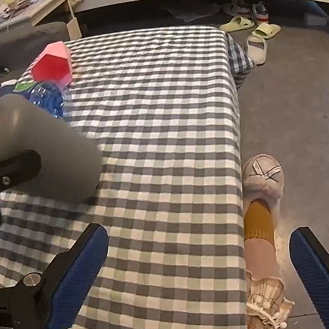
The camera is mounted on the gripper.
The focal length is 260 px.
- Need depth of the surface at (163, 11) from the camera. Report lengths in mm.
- ~1742 millimeters
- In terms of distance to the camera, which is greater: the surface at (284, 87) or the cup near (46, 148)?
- the surface at (284, 87)
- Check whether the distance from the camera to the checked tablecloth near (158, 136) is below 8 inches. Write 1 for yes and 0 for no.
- 0
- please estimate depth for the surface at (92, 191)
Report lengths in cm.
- ~22.4 centimeters
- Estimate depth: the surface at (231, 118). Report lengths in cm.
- ~27.7 centimeters
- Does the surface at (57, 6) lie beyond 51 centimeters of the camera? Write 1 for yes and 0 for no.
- 1
